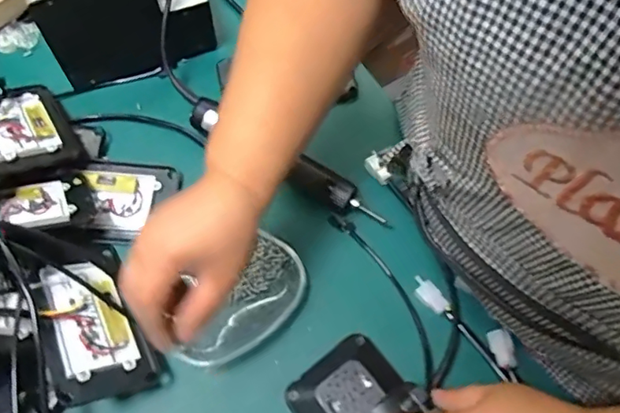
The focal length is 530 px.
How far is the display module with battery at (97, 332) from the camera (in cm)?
47.8
